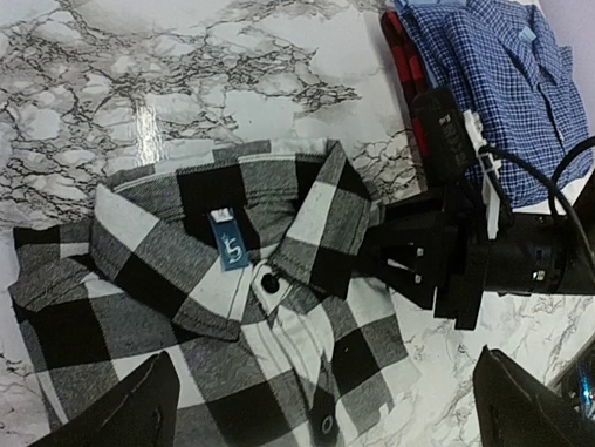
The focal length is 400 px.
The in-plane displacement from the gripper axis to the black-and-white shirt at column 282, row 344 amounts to 2.5 cm to the left and 9.5 cm down.
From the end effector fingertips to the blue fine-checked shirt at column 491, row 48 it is 31.9 cm.
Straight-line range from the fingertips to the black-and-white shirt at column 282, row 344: 13.6 cm.
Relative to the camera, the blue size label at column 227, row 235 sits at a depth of 21.7 cm.
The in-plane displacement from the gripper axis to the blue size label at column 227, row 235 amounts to 5.5 cm to the left and 3.5 cm down.
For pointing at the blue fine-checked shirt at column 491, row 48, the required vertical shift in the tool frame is up.
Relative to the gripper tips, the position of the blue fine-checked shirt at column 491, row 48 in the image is higher.
